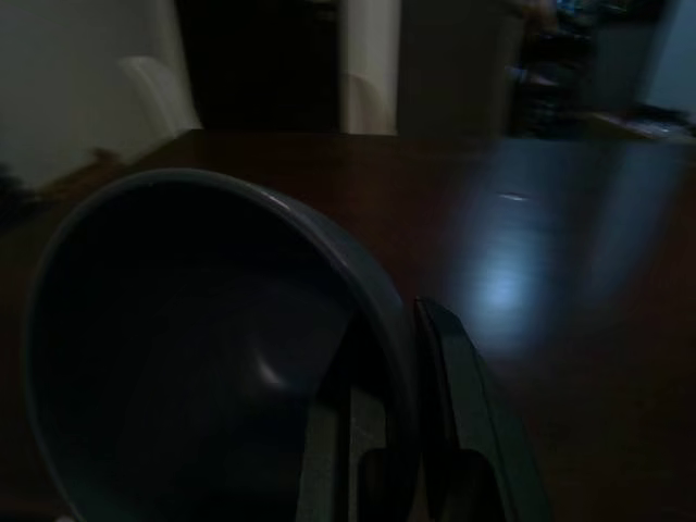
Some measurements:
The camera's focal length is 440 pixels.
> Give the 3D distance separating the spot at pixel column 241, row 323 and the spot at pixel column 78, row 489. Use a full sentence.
In the real scene, the spot at pixel column 241, row 323 and the spot at pixel column 78, row 489 are separated by 57 millimeters, point to point.
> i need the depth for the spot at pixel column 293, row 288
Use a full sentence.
The distance between the lens and the spot at pixel column 293, row 288 is 133 millimeters.
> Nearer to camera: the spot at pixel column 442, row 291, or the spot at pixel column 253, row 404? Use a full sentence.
The spot at pixel column 442, row 291 and the spot at pixel column 253, row 404 differ in depth, and the closer of them is the spot at pixel column 253, row 404.
